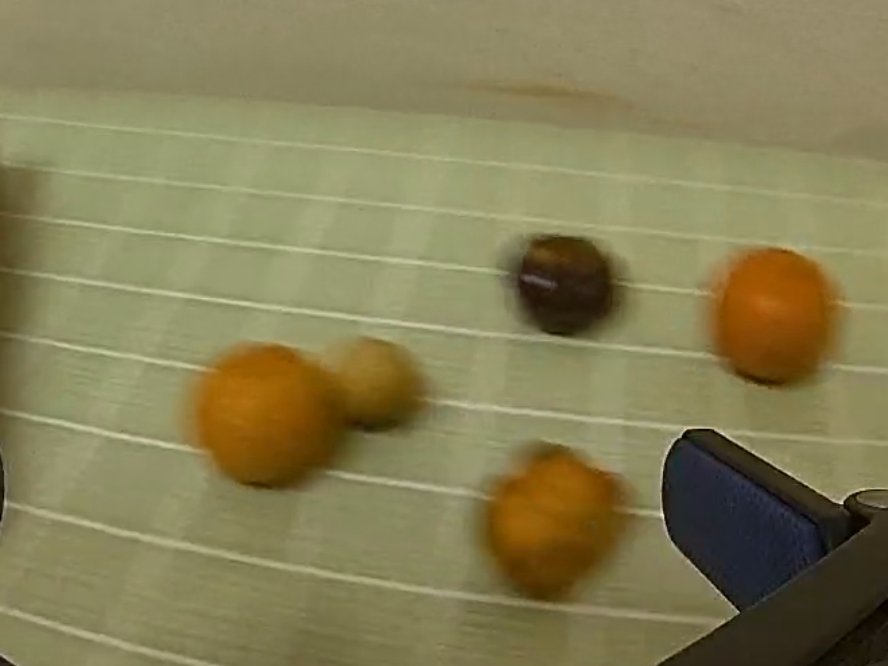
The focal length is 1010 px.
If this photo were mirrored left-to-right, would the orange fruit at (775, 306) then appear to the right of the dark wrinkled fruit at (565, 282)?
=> no
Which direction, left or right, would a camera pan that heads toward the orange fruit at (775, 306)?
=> right
